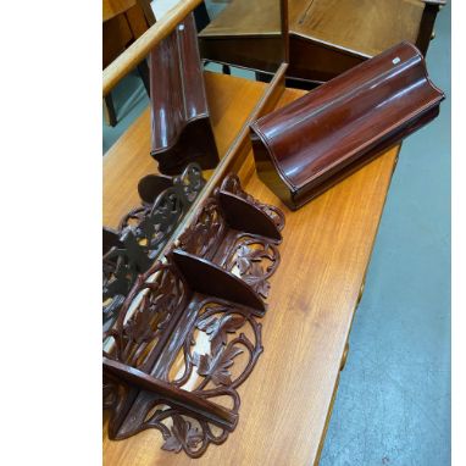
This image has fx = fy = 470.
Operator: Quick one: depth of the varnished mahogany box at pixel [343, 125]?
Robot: Looks like 36.1 inches.
